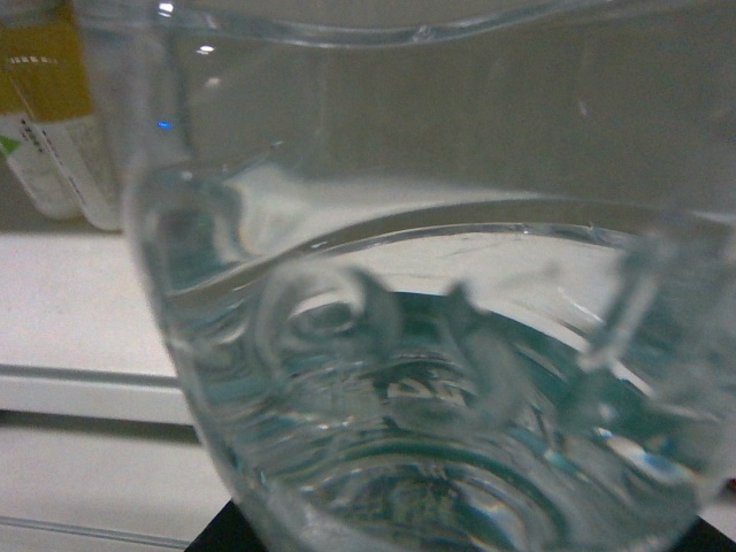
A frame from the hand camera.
Give me the range from the camera to the spot at pixel [67, 322]. I need it in millimetres.
321

which is deeper the spot at pixel [691, 534] or the spot at pixel [84, 339]
spot at pixel [84, 339]

I want the one farther from the camera, the spot at pixel [40, 214] or the spot at pixel [18, 110].
spot at pixel [40, 214]

Along the viewing direction, how far away is the spot at pixel [67, 132]? I need it in millimetres.
339

Tell me the distance between the spot at pixel [67, 132] and the spot at pixel [106, 147]. I need it in millimetres.
26

How far is the spot at pixel [106, 147] from where the picture was taken? I need it in millimetres.
352

